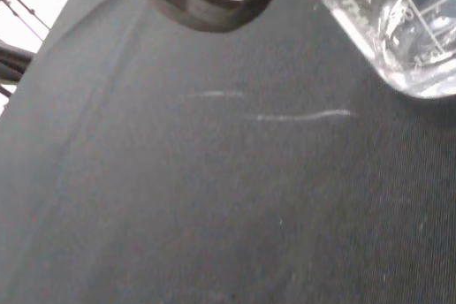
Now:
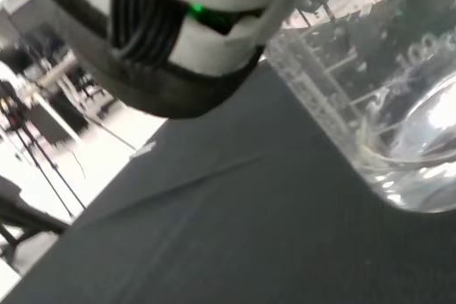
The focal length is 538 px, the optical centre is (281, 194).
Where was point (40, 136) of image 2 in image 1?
out of view
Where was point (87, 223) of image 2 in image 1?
[51, 46]
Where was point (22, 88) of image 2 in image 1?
out of view
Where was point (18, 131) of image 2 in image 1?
out of view
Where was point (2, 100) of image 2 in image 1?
out of view
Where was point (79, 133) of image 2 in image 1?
out of view
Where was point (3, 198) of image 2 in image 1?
out of view
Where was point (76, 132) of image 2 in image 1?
out of view
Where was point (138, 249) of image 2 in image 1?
[97, 58]
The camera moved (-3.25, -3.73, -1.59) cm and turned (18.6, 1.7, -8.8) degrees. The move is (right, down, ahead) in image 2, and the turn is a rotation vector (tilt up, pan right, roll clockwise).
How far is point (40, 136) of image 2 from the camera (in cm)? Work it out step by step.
In image 1: out of view, so can't triangulate
Estimated depth ≈ 549.9 cm
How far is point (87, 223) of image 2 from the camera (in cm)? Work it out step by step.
In image 1: (51, 46)
Lens distortion: small
Corrected for the turn = (51, 46) rotated by (-18.6, -1.7, 8.8) degrees = (54, 190)
Parallax in x = 54 - 87 = -33 px
Pixels from centre = 54 - 281 = -227 px
Depth = (focal length × move right - pixels from centre × move ahead) / parallax = (538 × (-3.25) - (-227) × (-1.59)) / (-33) = (-1748.5 - 360.93) / (-33) = -2109.43 / (-33) = 63.9 cm
